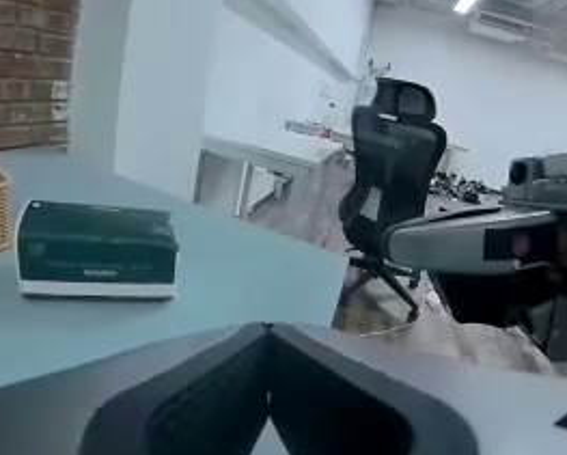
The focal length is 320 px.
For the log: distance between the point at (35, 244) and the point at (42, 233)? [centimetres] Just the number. 1.2
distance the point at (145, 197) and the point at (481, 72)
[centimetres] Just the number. 542.7
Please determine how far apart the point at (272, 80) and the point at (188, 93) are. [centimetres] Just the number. 130.9
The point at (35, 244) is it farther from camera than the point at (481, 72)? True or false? False
